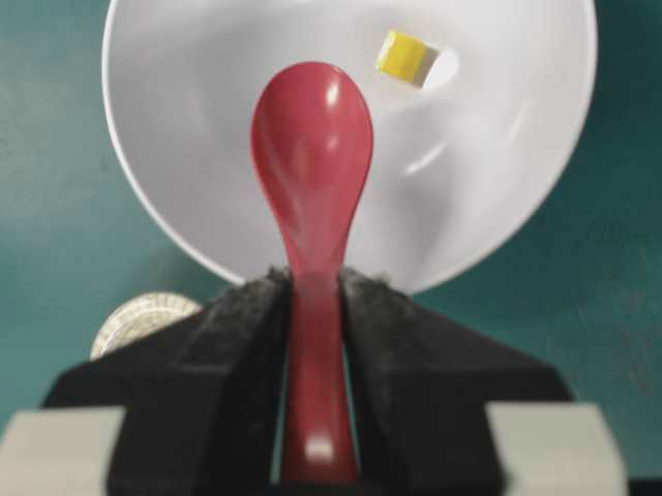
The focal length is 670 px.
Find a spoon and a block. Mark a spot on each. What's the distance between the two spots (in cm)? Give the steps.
Spoon: pixel (309, 155), depth ≈ 17.9 cm
Block: pixel (403, 57), depth ≈ 25.5 cm
Difference in the image plane ≈ 5.9 cm
Depth difference = 25.5 − 17.9 = 7.6 cm
Total distance = √(difference in the image plane² + depth difference²) = √(5.9² + 7.6²) = 9.6 cm
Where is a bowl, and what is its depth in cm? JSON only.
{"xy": [495, 155], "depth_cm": 24.0}
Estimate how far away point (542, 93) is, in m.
0.225
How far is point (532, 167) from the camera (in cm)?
21.3
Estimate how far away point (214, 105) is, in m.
0.256
